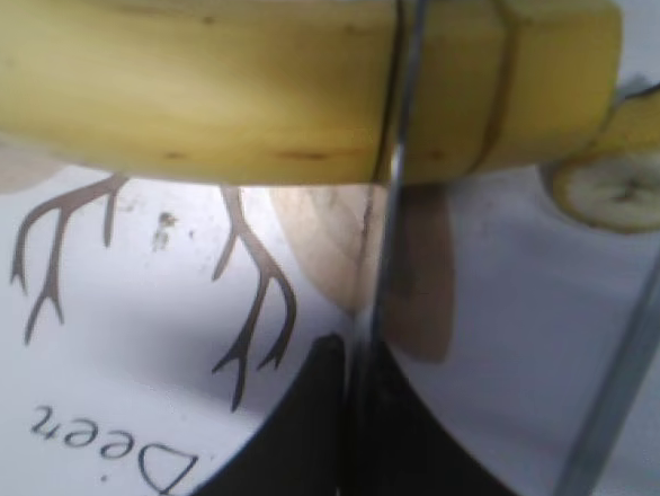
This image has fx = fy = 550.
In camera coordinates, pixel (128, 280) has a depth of 5.0 in.
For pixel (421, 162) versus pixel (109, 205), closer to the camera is pixel (421, 162).
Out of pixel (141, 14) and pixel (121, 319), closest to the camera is pixel (141, 14).
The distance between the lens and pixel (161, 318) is 5.1 in.
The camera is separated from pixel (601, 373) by 5.1 in.
